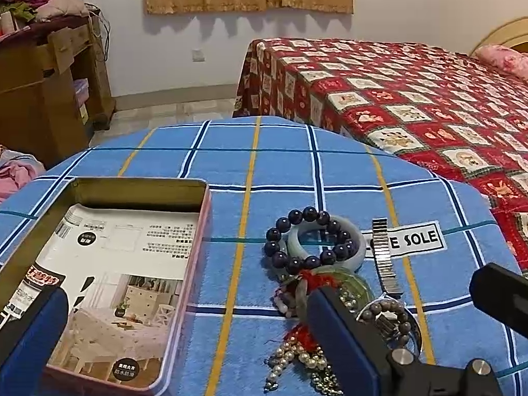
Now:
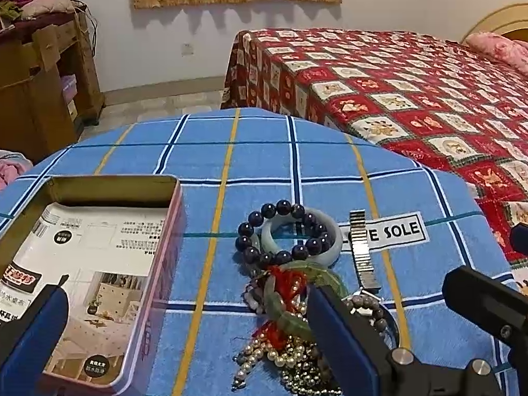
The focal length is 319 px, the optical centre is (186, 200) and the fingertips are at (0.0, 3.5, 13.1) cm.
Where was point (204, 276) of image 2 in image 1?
[233, 280]
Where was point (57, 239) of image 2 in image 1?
[81, 241]
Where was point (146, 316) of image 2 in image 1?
[181, 319]
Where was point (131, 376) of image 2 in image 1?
[168, 379]
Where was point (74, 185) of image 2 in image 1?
[99, 186]
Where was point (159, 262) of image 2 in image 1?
[193, 266]
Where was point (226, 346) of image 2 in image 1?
[257, 349]
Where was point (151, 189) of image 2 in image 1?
[177, 193]
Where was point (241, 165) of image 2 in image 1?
[264, 172]
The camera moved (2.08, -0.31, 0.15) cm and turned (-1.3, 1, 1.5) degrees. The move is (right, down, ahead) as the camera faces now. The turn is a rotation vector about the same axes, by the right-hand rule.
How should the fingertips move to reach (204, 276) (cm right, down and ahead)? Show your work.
In image 1: (233, 280)
Lens distortion: small
With the camera's turn undone = (233, 280) rotated by (1.3, -1, -1.5) degrees = (229, 271)
Shift in x = 229 − 204 = 25 px
Pixels from centre = 229 − 186 = 43 px
Depth = (focal length × move right − pixels from centre × move ahead) ÷ shift = (319 × 2.08 − 43 × 0.15) ÷ 25 = (663.52 − 6.45) ÷ 25 = 657.07 ÷ 25 = 26.3 cm
Right of the camera ≈ 1.5 cm
Down from the camera ≈ 6.5 cm
From the fingertips = (right, down, depth) − fingertips = (1.5, 6.5, 26.3) − (0.0, 3.5, 13.1) = (1.5, 3.0, 13.2) cm
Would the fingertips close on that exact spot? no
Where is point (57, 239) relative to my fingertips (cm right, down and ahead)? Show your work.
In image 1: (81, 241)
Lens distortion: too large to triangulate
Depth ≈ 30.0 cm
Right of the camera ≈ -13.0 cm
Down from the camera ≈ 4.0 cm
From the fingertips = (right, down, depth) − fingertips = (-13.0, 4.0, 30.0) − (0.0, 3.5, 13.1) = (-13.0, 0.5, 16.9) cm
Would the fingertips close on that exact spot? no
